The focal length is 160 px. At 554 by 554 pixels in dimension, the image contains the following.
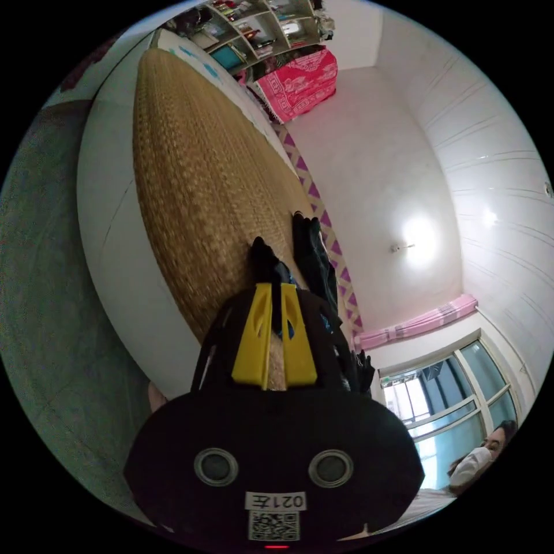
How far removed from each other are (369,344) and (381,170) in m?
2.63

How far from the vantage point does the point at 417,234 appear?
1.78 meters

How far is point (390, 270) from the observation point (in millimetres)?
2117

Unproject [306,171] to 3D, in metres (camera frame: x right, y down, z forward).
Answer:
(0.362, -1.436, 1.803)

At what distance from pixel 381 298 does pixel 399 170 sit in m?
1.95

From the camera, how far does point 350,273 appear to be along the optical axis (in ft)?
7.60

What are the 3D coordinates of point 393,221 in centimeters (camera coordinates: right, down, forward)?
(161.2, -84.0, 184.6)

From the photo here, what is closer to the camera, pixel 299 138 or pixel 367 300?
pixel 299 138

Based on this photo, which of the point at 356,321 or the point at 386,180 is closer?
the point at 386,180

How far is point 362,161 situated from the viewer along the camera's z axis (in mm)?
1614

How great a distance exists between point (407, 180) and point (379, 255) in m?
1.20

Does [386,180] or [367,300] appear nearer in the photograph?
[386,180]

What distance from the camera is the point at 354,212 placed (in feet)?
6.39

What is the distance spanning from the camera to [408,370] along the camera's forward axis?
69.41 inches

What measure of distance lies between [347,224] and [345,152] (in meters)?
0.99

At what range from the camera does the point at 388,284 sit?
7.192 ft

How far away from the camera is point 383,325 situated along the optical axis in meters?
2.41

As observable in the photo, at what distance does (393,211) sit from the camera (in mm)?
1783

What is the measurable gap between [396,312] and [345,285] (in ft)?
3.40

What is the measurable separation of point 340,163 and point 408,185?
1024mm

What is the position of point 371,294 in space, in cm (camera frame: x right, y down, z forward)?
(148.6, 19.3, 233.9)
